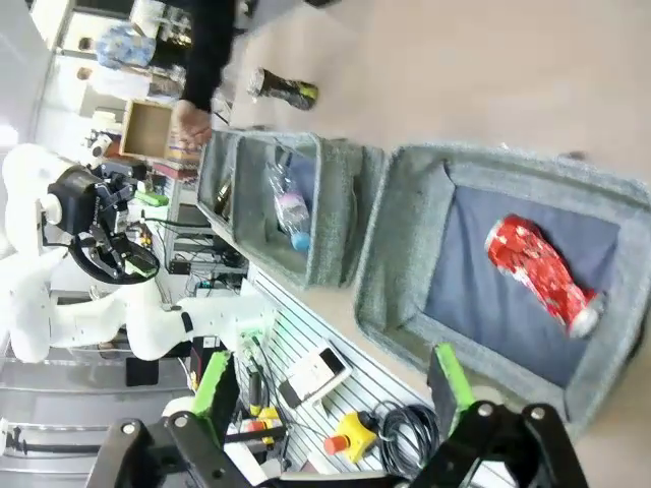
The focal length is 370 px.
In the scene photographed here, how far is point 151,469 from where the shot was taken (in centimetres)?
9.5

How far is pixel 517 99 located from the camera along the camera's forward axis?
34.2cm

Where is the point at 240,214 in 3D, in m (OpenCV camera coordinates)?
(-0.168, -0.075, 0.719)

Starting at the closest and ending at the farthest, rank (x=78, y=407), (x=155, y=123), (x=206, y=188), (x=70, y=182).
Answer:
(x=70, y=182) → (x=206, y=188) → (x=155, y=123) → (x=78, y=407)

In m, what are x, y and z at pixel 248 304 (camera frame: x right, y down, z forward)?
(-0.219, 0.153, 1.034)

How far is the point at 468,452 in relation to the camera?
8.7cm

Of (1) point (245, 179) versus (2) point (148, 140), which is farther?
(2) point (148, 140)

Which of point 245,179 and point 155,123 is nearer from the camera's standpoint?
point 245,179

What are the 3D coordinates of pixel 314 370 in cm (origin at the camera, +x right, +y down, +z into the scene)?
(-2.1, 25.7, 76.1)

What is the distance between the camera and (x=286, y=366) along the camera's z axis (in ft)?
3.130

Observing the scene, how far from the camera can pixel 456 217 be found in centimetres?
40.5

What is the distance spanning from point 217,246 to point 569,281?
2598 millimetres

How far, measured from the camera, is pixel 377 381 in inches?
26.95

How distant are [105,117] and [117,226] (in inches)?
215.41

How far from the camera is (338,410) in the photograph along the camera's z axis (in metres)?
0.762

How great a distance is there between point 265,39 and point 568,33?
82.1cm

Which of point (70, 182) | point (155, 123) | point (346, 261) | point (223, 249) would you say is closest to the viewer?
point (70, 182)

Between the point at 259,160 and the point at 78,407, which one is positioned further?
the point at 78,407

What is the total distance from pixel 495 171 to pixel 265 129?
61.2cm

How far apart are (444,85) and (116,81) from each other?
4.469m

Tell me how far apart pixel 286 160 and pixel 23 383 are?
4.230 m

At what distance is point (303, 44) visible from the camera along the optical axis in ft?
2.374

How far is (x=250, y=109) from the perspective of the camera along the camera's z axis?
920 millimetres
